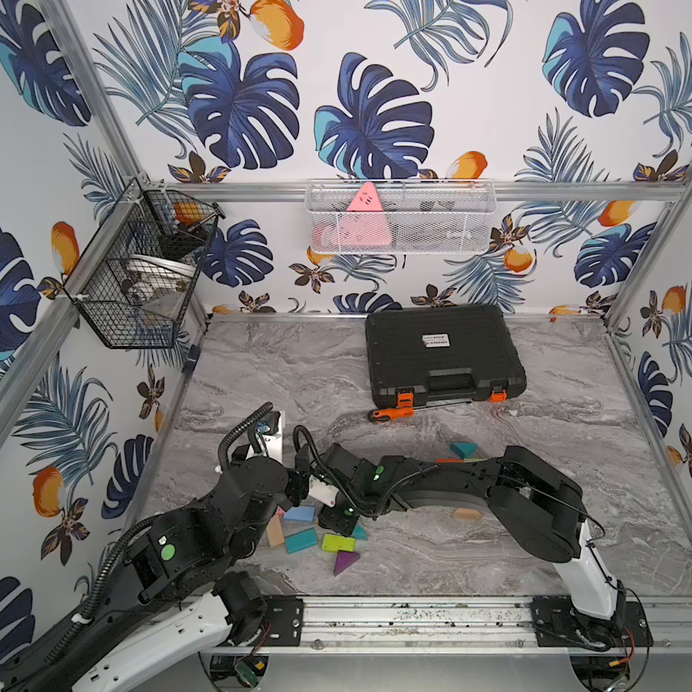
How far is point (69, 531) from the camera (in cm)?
75.2
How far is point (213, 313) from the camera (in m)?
1.29
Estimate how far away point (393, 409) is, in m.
1.03
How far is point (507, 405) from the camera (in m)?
1.06
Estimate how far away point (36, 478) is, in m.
0.68
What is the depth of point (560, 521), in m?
0.52
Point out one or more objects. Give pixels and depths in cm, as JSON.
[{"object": "teal rectangular block", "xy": [302, 540], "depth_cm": 84.7}, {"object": "black plastic tool case", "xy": [421, 353], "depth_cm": 108.5}, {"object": "black wire basket", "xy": [131, 287], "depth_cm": 84.9}, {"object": "aluminium base rail", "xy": [331, 624], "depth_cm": 77.2}, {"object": "purple triangle block", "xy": [344, 559], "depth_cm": 81.6}, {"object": "black corner bracket", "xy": [195, 350], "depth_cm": 116.3}]
